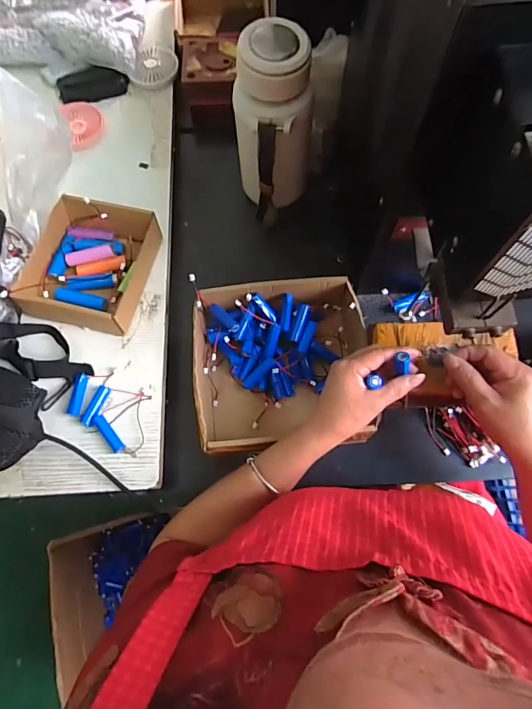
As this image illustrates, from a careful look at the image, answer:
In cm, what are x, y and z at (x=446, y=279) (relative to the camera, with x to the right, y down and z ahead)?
(16.0, -6.7, 36.6)

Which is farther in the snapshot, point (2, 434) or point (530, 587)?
point (2, 434)

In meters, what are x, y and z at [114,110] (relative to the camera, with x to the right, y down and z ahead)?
(-0.252, -0.405, 0.683)

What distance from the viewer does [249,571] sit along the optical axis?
28.0 cm

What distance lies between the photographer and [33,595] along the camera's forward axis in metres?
1.167

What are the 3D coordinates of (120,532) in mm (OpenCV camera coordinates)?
(-395, 482, 1117)

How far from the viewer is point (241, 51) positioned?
45.9cm

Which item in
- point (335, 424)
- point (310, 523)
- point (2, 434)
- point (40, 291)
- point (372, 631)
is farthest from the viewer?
point (40, 291)

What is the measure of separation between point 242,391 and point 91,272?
10.10 inches

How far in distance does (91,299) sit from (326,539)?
414 millimetres

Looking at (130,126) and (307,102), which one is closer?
(307,102)

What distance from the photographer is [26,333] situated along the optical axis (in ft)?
1.717

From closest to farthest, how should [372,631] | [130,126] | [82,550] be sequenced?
[372,631] < [130,126] < [82,550]

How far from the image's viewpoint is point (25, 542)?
1.204 m

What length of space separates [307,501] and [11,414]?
299 millimetres

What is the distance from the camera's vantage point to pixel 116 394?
19.91 inches

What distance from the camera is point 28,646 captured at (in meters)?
1.137

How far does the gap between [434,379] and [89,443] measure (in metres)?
0.399

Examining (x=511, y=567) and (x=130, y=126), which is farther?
(x=130, y=126)

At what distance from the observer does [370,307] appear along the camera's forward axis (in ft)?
1.918

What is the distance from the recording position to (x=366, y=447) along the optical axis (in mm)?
509

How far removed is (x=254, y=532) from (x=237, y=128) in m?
0.492

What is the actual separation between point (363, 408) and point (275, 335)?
0.168 meters
